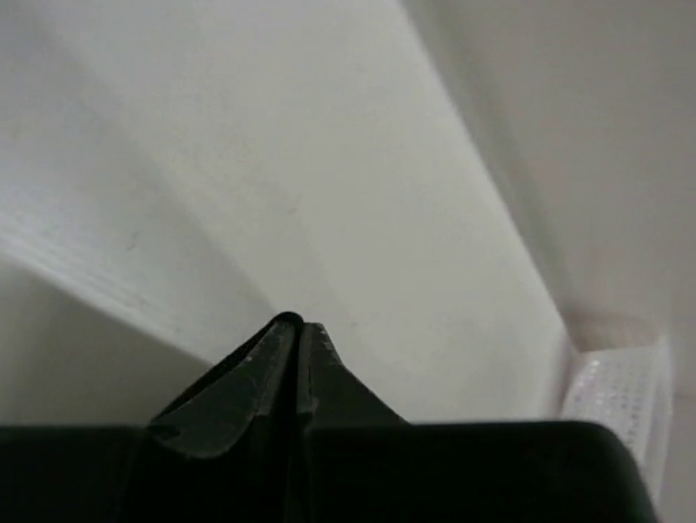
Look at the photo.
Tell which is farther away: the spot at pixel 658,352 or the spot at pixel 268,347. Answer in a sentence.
The farther one is the spot at pixel 658,352.
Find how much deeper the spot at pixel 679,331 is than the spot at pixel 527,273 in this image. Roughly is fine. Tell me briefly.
4 inches more distance.
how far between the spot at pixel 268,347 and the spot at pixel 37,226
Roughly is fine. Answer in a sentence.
It's about 5 inches.
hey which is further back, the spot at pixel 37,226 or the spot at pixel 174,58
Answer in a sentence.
The spot at pixel 174,58 is deeper.
